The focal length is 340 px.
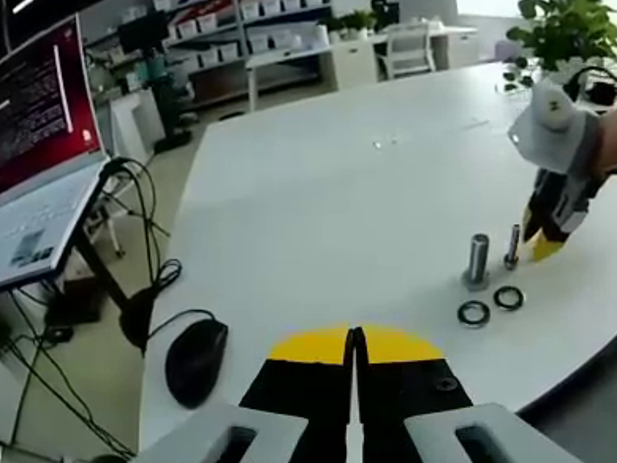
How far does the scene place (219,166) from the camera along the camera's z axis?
816 mm

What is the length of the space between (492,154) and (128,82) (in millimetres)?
5098

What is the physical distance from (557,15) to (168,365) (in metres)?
1.254

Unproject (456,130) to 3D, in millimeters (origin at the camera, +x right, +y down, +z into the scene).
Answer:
(343, -230, 699)

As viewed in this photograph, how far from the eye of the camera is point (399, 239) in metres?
0.452

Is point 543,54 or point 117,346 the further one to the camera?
point 117,346

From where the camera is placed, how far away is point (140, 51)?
338.7 centimetres

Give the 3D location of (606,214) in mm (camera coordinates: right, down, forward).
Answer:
(443, -5, 356)

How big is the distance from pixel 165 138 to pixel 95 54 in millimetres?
2421

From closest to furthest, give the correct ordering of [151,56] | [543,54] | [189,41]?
[543,54] < [151,56] < [189,41]

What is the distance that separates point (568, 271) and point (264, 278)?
1.288 feet

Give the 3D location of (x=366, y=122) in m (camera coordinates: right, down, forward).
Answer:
(0.152, -0.290, 0.850)

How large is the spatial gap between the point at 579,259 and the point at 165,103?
433.3 centimetres

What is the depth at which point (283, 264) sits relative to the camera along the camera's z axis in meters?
0.467

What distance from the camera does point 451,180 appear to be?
0.536 meters

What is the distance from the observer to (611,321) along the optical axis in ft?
0.788

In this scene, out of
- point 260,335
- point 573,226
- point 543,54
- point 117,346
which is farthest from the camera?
point 117,346

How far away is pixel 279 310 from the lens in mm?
400

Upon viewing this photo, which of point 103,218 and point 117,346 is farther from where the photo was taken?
point 103,218

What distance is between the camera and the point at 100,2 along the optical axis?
3969mm

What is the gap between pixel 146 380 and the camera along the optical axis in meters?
0.343

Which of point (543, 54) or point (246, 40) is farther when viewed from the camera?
point (246, 40)

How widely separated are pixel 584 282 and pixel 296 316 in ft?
1.138
